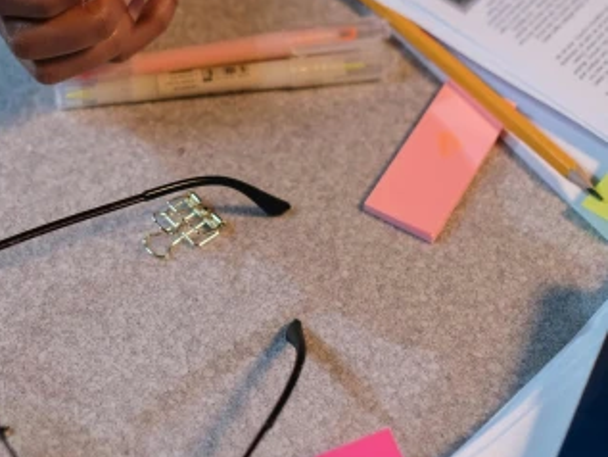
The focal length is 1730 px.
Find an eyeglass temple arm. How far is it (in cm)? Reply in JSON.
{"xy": [117, 206], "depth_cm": 62.8}
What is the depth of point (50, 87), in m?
0.676
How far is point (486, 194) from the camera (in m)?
0.643
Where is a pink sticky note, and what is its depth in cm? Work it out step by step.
Position in the image: (434, 166)
Endpoints: (396, 225), (474, 102)
Size in pixels = sqrt((474 - 396)**2 + (225 - 102)**2) = 146 px
Physical size ~ 5.4 cm
Depth = focal length * physical size / size in pixels = 1730 * 5.4 / 146 = 64.0 cm
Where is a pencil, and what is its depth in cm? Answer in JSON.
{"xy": [484, 95], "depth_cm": 66.1}
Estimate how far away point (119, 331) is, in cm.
60.6
